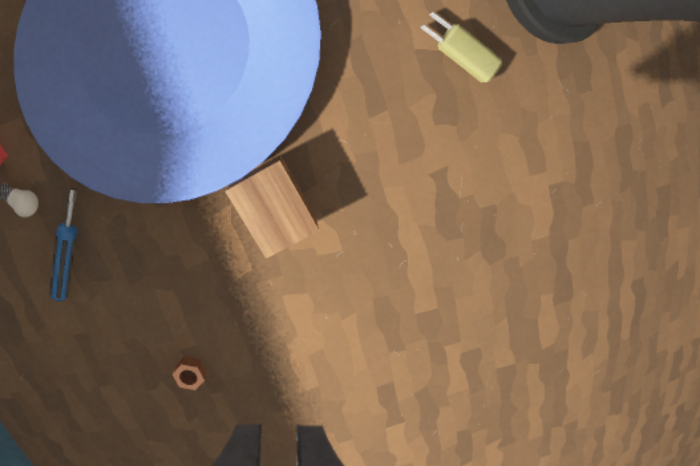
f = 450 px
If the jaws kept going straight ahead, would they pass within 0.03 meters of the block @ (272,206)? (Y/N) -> Y
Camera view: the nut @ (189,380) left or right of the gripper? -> Left.
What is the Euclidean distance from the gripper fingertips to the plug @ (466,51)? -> 0.29 meters.
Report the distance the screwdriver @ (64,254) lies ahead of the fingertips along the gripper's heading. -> Approximately 0.21 meters.
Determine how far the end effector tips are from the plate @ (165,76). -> Around 0.27 meters to the plate @ (165,76).
